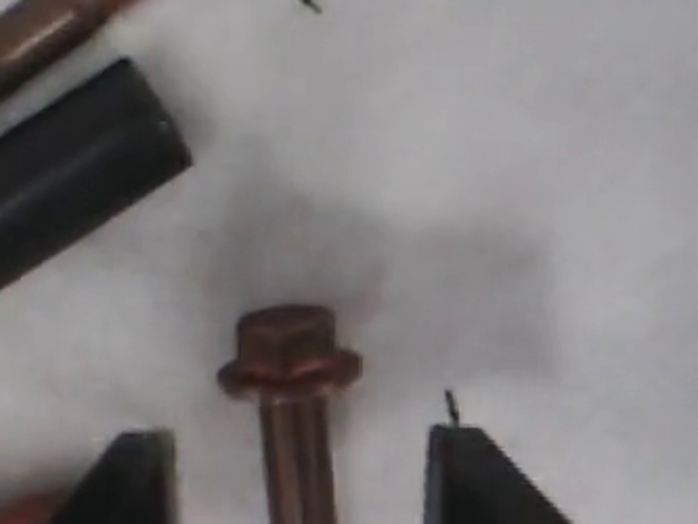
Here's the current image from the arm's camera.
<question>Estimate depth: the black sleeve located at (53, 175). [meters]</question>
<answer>Roughly 0.131 metres.</answer>
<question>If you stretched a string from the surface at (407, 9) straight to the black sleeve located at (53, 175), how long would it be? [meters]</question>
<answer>Roughly 0.057 metres.</answer>
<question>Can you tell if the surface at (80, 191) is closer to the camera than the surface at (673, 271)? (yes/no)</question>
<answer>Yes.</answer>
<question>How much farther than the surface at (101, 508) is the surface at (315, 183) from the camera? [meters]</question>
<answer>Roughly 0.056 metres.</answer>
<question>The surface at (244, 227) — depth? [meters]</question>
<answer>Roughly 0.150 metres.</answer>
